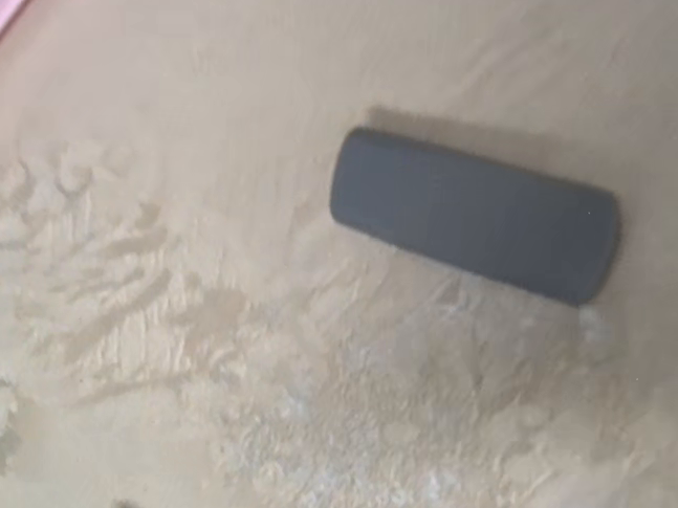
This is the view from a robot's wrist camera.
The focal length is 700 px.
depth check: the spot at 458,139 beyond the spot at 190,114?
=> nope
The spot at 100,25 or the spot at 464,367, which one's closer?
=> the spot at 464,367
Checking: how far is the spot at 110,347 from my camera right now?
=> approximately 184mm
Which is the more faraway one, the spot at 504,419 or the spot at 28,441?
=> the spot at 28,441
Not the pixel distance, the real one: how far is the spot at 28,441 from the spot at 190,114?
=> approximately 97mm
